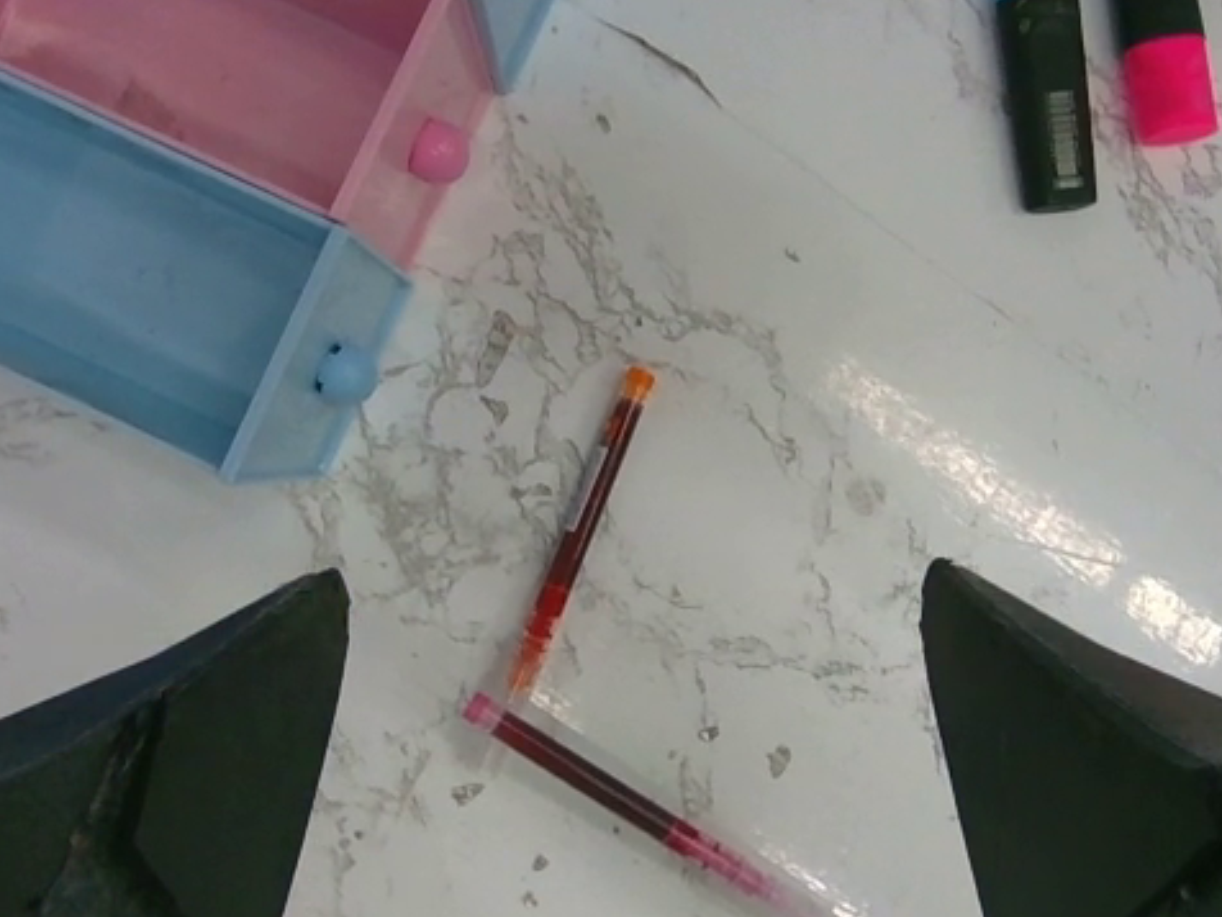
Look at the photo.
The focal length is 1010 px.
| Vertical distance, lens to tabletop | 339 mm |
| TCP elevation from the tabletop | 189 mm |
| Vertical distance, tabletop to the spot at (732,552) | 0 mm |
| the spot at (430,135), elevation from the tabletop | 45 mm |
